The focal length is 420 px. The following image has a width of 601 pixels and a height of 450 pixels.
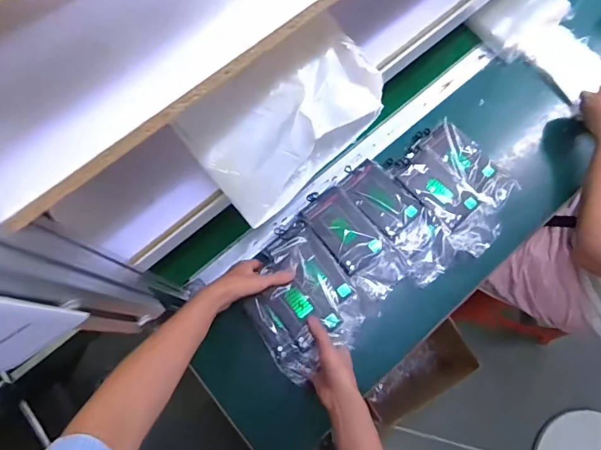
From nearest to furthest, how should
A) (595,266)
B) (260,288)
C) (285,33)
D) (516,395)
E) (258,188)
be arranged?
1. (285,33)
2. (258,188)
3. (260,288)
4. (595,266)
5. (516,395)

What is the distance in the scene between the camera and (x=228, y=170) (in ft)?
1.590

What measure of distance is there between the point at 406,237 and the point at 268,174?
0.324 m

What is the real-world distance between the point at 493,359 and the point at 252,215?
4.130ft

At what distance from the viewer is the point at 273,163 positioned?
1.505 ft

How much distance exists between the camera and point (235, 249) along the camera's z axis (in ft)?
2.470

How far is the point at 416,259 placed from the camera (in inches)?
28.05

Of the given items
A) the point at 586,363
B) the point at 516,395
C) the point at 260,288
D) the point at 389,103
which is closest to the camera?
the point at 260,288

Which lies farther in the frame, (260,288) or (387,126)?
(387,126)

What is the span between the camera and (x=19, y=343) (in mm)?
266

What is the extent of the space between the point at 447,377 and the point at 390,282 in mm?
623

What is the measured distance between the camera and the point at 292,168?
1.491ft

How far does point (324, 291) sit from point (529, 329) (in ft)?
3.341

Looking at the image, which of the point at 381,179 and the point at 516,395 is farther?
the point at 516,395

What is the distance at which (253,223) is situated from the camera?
494 millimetres

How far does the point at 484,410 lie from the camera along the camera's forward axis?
141.8 cm

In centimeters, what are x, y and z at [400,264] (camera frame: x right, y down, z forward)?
(16.7, 6.7, 70.1)

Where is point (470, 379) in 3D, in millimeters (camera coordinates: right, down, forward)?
(588, 537, 1455)

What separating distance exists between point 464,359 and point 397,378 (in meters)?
0.255

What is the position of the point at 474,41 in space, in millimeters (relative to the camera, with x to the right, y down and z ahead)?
(361, -382, 872)

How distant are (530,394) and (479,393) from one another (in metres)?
0.153

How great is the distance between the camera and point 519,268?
0.912 m

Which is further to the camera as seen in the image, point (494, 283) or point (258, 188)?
point (494, 283)
